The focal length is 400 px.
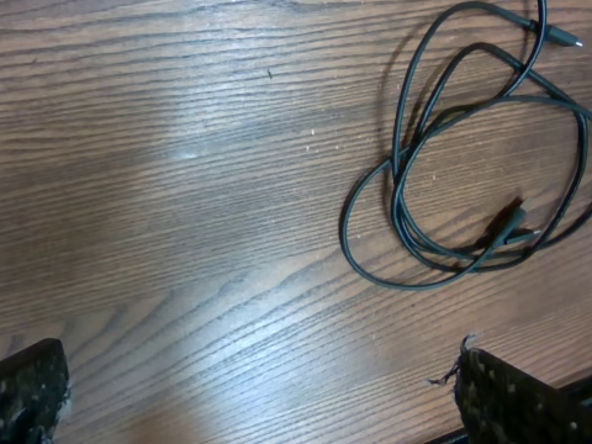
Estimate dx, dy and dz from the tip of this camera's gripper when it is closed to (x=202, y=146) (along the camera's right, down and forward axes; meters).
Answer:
(-0.048, -0.079, 0.141)

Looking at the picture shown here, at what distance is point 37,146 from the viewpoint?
0.207 metres

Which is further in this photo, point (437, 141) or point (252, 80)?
point (437, 141)

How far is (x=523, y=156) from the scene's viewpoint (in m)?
0.313

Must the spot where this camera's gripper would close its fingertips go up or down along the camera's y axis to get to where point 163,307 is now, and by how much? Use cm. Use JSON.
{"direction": "down", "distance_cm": 2.1}

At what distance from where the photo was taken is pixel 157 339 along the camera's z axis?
257 mm

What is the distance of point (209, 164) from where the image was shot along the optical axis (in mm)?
240

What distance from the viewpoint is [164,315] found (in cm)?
25.4

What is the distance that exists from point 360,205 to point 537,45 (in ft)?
0.529

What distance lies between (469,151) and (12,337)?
325 millimetres

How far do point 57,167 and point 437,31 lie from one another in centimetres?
24.8

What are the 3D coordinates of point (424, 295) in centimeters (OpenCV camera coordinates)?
(9.9, 5.7, 31.8)

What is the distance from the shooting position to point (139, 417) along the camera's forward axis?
26.8 centimetres

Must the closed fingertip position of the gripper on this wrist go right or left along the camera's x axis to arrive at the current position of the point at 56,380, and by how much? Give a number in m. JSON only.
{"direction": "left", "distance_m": 0.047}

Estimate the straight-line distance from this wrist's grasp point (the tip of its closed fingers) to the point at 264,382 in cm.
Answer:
21.5

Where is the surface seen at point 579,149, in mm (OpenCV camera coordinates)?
(221, -57, 328)

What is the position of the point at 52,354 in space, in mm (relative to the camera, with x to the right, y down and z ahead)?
(-55, 30, 85)

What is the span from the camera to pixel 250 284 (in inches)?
10.57

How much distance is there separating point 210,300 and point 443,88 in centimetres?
21.1

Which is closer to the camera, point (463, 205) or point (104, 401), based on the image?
point (104, 401)

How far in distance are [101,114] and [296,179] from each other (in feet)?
0.397

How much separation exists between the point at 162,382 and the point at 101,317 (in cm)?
6.3

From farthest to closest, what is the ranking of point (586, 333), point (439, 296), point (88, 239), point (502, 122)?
point (586, 333)
point (439, 296)
point (502, 122)
point (88, 239)

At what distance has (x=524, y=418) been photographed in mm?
75

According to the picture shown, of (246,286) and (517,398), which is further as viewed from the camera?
(246,286)

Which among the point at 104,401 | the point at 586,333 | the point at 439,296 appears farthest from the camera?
the point at 586,333

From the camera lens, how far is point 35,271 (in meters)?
0.223
